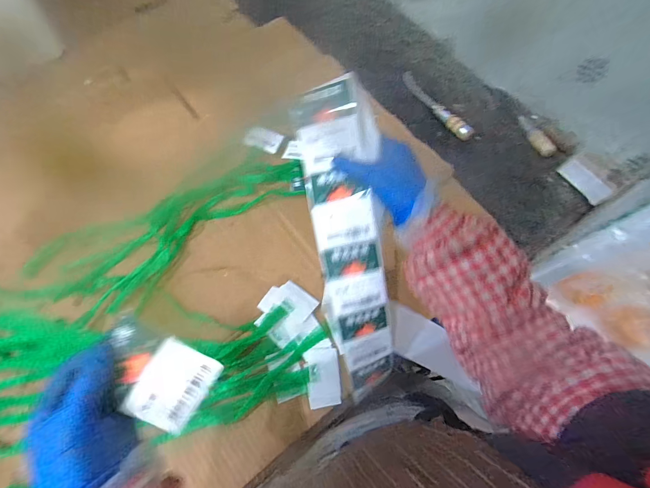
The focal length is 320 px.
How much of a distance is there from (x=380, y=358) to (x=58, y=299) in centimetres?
44.8

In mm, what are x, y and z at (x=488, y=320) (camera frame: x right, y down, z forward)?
(147, 69, 291)

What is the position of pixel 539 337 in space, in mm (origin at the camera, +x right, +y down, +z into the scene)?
(189, 82, 285)

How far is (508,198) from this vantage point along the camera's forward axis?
571 mm

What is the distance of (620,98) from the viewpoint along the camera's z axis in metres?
0.548

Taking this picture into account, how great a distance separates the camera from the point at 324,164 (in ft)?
1.123

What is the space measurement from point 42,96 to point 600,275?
93.5cm

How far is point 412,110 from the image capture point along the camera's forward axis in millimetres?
678

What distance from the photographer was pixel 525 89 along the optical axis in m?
0.744

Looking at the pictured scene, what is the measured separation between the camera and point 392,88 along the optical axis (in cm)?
70.2

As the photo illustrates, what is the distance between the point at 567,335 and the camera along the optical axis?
0.288 metres

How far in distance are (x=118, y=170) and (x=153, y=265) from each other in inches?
7.68

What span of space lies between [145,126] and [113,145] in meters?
0.063

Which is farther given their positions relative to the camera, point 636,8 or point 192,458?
point 636,8

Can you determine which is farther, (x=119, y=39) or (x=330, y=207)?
(x=119, y=39)

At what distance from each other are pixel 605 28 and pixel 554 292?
0.461 meters

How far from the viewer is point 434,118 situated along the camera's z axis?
0.640 m

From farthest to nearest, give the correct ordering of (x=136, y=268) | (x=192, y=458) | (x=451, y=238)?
1. (x=136, y=268)
2. (x=192, y=458)
3. (x=451, y=238)

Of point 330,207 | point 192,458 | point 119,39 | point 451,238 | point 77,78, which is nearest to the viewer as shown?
point 451,238

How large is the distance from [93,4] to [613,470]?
1.123m

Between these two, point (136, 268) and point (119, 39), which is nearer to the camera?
point (136, 268)

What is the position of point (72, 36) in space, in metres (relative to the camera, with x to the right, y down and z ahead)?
(-0.515, -0.424, 0.661)

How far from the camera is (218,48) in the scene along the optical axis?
674mm
